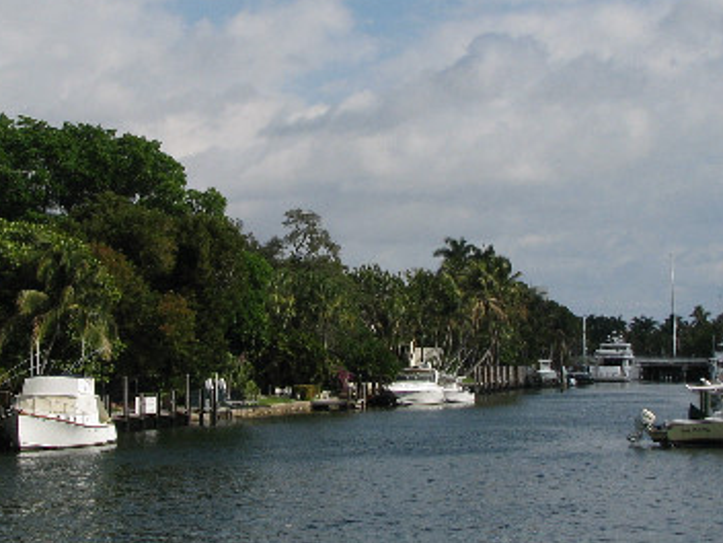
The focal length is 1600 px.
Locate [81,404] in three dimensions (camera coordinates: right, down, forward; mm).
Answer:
(-12458, 5875, 71295)

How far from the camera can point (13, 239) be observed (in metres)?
77.2

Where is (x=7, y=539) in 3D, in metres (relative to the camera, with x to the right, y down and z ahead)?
(-7.83, 5.92, 35.56)

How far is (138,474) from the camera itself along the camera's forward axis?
56466 mm

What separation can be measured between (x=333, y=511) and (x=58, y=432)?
30.1m

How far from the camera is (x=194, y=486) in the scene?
50878 mm

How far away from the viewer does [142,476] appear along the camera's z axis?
55.4 meters

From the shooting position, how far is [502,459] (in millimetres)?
65837

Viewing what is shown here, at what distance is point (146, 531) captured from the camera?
123 feet

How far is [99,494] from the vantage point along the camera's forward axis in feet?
157

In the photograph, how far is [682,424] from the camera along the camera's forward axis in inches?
2810

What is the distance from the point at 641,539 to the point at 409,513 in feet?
27.0

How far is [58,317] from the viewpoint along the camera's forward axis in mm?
75326

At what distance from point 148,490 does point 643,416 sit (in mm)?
30663

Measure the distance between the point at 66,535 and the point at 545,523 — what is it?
11.3 meters

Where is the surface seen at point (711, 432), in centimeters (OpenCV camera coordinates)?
(1525, 701, 7021)

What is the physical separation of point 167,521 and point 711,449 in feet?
117
